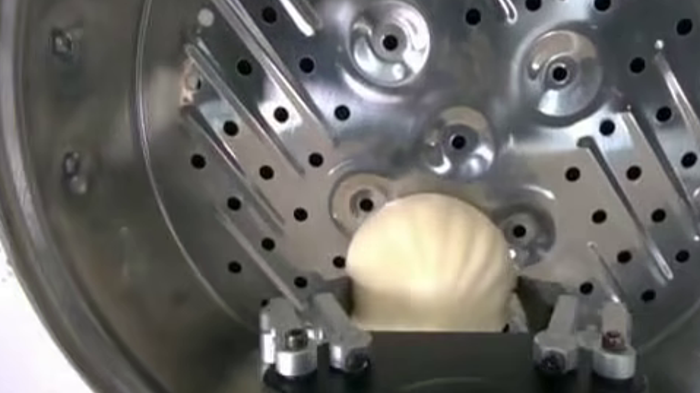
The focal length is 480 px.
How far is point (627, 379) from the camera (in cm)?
14.5
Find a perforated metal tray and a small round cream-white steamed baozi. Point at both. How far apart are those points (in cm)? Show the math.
Perforated metal tray: pixel (557, 151), depth: about 21.2 cm
Small round cream-white steamed baozi: pixel (430, 265), depth: about 21.6 cm
Offset in the image plane: about 7.6 cm
Depth offset = 21.6 - 21.2 = 0.4 cm
Straight-line distance = sqrt(offset in the image plane^2 + depth offset^2) = sqrt(7.6^2 + 0.4^2) = 7.6 cm
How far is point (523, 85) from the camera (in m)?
0.20
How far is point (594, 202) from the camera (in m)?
0.22
